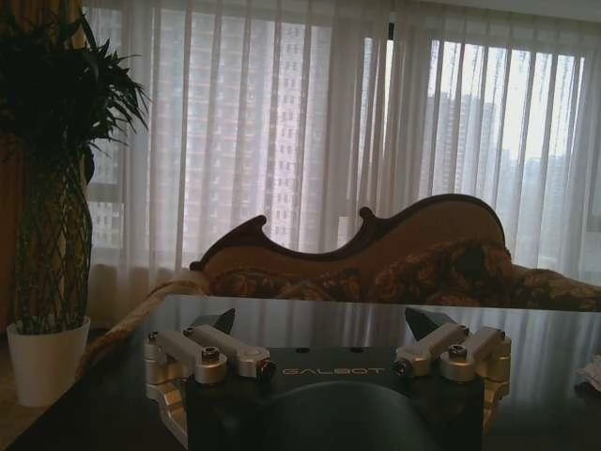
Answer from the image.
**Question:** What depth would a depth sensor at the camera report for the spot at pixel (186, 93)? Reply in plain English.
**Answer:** Seen from the camera, the spot at pixel (186, 93) lies at a depth of 2.38 metres.

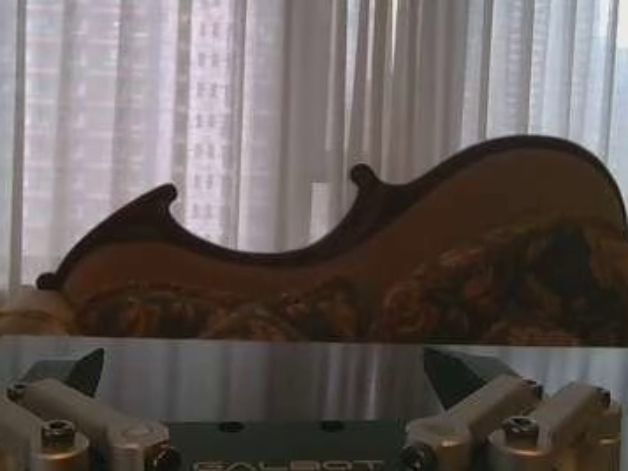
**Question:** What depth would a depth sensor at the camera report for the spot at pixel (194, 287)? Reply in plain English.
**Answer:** Seen from the camera, the spot at pixel (194, 287) lies at a depth of 1.84 metres.

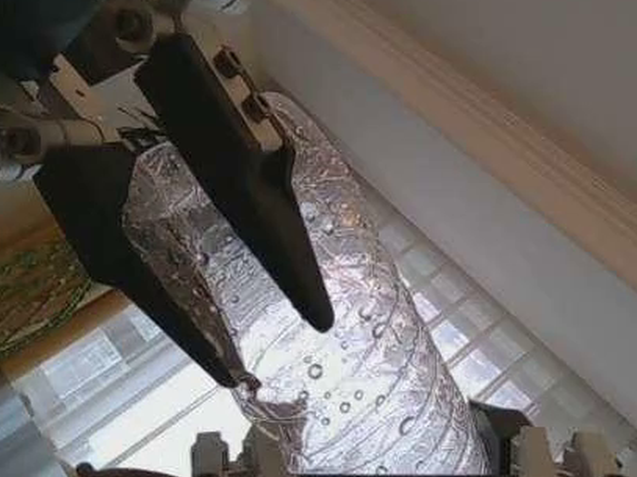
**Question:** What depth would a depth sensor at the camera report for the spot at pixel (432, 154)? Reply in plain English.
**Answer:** Seen from the camera, the spot at pixel (432, 154) lies at a depth of 2.36 metres.

